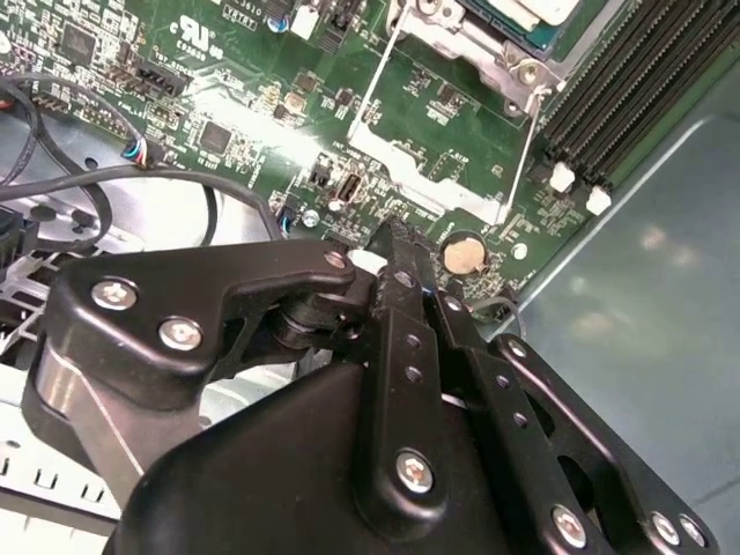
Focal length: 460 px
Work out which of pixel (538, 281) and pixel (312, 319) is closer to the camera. pixel (312, 319)
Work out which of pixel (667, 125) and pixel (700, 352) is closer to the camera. pixel (700, 352)
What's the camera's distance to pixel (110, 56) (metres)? 0.175
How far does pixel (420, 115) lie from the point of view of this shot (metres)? 0.187
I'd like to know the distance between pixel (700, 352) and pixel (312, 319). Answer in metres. 0.119
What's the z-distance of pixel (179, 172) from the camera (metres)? 0.192
